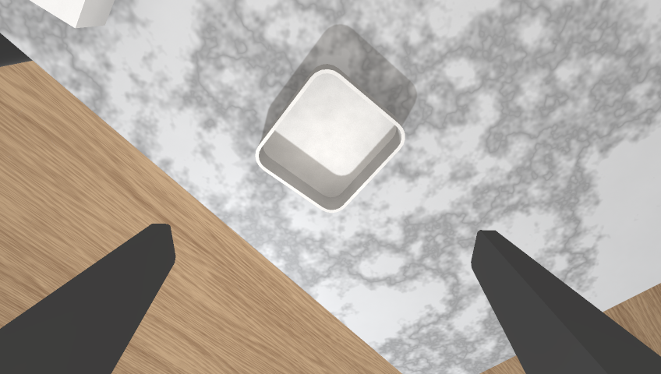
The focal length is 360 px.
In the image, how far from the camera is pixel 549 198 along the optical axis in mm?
409

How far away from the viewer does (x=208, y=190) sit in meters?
0.40

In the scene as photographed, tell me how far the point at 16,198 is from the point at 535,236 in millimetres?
1434

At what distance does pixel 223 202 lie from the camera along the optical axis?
0.41 m

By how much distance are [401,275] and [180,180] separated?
0.937ft

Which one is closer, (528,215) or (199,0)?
(199,0)

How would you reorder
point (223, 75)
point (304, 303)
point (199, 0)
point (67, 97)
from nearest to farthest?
point (199, 0) < point (223, 75) < point (67, 97) < point (304, 303)

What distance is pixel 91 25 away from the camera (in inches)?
11.91

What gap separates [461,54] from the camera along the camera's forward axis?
338 mm

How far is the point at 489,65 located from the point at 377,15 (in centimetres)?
11.7

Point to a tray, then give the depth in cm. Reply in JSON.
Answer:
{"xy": [330, 139], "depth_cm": 37.1}

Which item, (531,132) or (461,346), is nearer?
(531,132)

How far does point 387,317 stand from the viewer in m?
0.49

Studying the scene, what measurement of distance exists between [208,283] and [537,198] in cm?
118.3

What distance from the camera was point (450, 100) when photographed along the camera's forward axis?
35.7 centimetres

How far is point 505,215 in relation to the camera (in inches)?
16.47

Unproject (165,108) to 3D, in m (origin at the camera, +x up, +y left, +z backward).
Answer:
(0.077, 0.162, -0.357)

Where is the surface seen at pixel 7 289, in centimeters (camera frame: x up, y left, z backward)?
(-37.3, 117.4, -131.8)
